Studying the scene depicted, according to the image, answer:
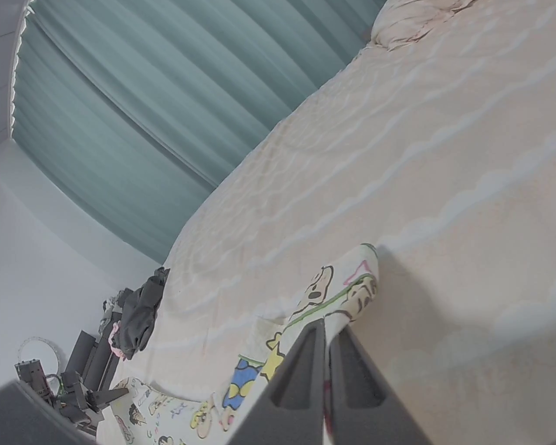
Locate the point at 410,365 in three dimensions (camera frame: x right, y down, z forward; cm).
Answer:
(6.1, 7.1, 8.7)

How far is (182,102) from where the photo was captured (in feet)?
4.274

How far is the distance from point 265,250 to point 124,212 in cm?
232.9

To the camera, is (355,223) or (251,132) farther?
(251,132)

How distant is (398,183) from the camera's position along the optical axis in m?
0.166

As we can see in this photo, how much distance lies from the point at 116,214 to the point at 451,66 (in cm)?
268.5

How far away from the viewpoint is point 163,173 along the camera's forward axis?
1691 millimetres

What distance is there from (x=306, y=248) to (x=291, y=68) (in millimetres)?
1217

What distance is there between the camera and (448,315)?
8.7 centimetres

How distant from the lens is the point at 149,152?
62.10 inches

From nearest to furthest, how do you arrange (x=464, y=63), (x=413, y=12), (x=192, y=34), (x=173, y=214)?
(x=464, y=63) → (x=413, y=12) → (x=192, y=34) → (x=173, y=214)

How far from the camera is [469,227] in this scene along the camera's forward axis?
0.326 feet

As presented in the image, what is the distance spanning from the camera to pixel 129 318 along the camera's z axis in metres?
0.661

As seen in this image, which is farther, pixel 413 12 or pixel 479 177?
pixel 413 12

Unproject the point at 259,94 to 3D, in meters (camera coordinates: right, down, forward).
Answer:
(-0.130, -0.738, 1.206)

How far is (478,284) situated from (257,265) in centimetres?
24.3

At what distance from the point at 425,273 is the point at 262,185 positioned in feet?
1.433

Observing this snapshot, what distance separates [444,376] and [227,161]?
161.4cm

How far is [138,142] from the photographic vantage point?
5.035 feet

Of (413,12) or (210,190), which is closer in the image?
(413,12)

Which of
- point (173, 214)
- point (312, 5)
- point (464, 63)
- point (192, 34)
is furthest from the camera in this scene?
point (173, 214)

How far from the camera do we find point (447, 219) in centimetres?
11.4

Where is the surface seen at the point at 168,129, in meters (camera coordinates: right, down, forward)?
(-0.779, -0.622, 1.445)
